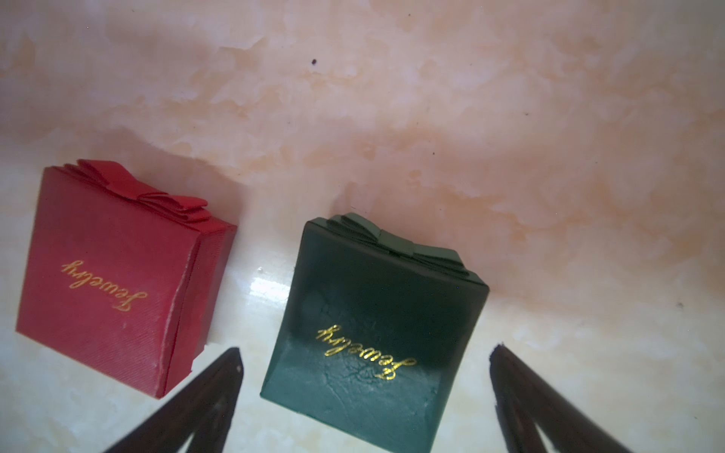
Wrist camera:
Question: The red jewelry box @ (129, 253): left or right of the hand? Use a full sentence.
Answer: Measured against the claw, the red jewelry box @ (129, 253) lies left.

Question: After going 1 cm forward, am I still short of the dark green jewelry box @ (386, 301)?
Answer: yes

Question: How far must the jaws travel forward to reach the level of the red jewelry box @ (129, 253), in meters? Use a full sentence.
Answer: Along the tool axis, the red jewelry box @ (129, 253) sits beyond the tool tip by 0.04 m.

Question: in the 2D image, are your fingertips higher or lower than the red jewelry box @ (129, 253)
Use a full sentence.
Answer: The fingertips are lower in the 2D image.

